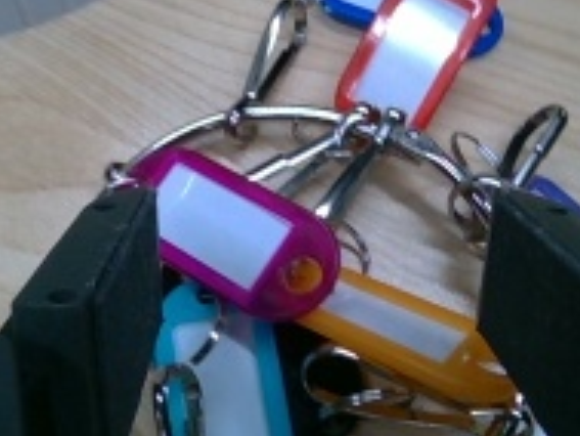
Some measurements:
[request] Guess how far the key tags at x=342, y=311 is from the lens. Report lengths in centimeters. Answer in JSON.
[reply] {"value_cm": 12.1}
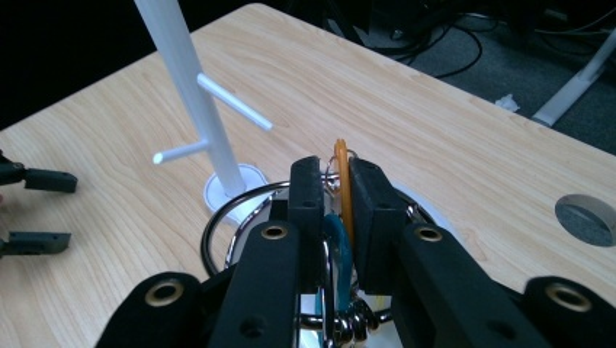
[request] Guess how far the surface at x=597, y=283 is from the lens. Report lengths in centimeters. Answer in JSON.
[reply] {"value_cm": 23.1}
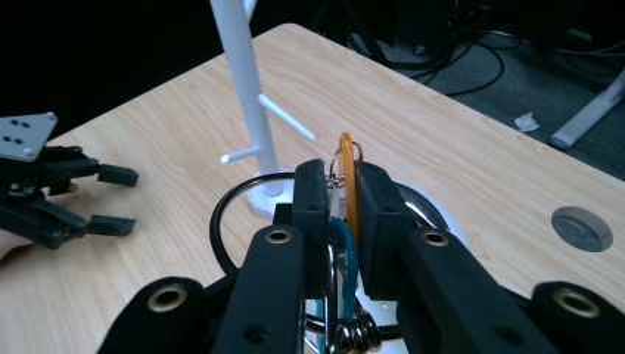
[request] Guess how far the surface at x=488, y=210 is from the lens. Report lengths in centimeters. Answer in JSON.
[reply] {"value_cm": 32.5}
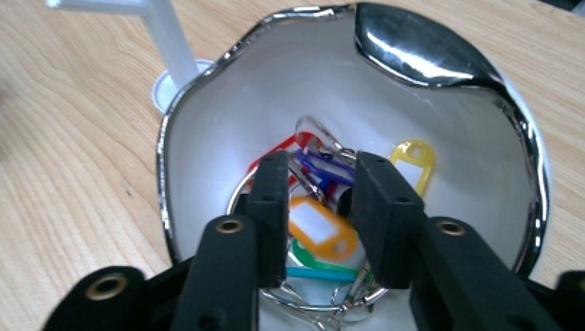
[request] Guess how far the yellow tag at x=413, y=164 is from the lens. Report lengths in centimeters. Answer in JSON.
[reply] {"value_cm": 15.0}
